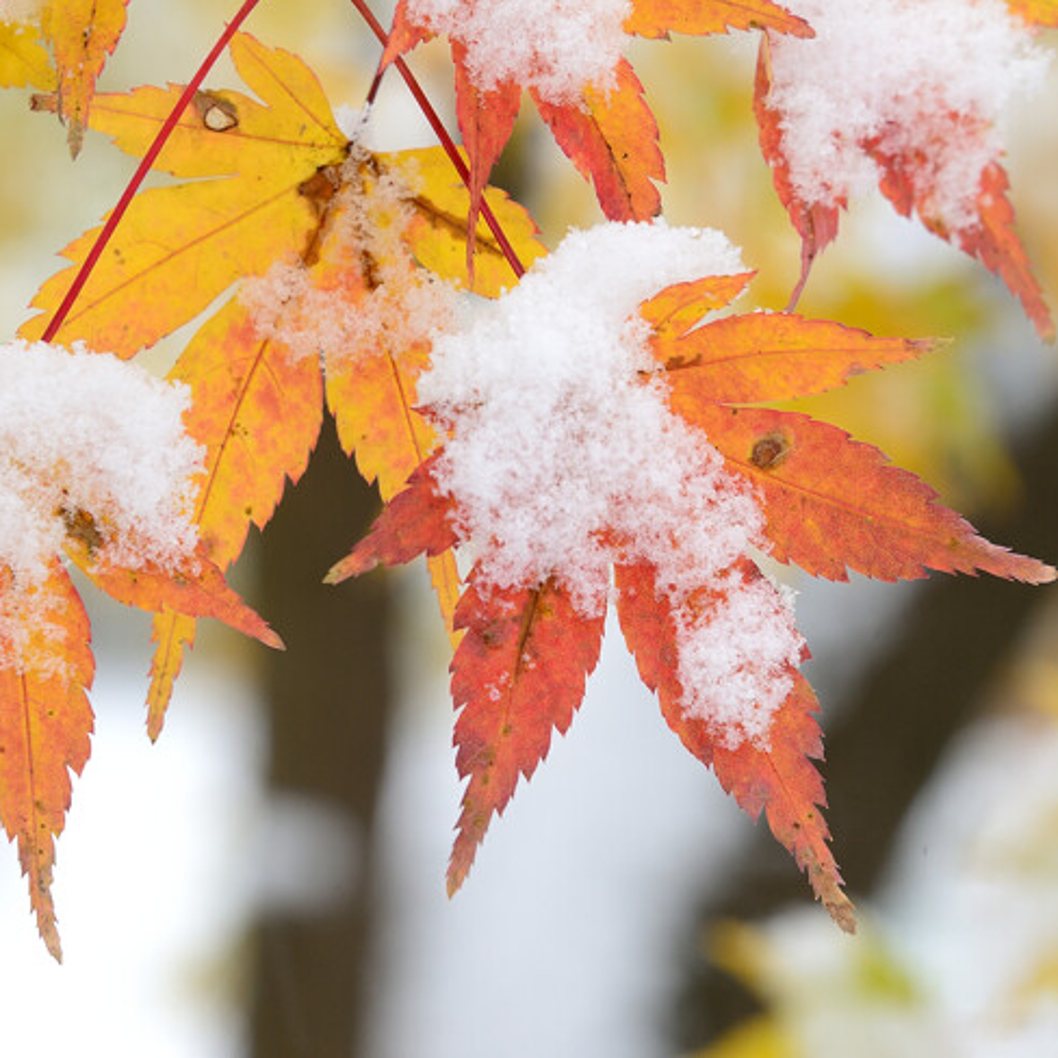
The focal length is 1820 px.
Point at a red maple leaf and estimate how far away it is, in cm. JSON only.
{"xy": [651, 519], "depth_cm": 14.0}
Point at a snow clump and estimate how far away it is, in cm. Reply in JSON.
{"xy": [610, 465], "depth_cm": 14.1}
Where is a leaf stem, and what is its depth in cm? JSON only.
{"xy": [163, 139], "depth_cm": 15.2}
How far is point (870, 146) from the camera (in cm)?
16.5
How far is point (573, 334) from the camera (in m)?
0.144
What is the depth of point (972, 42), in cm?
16.7
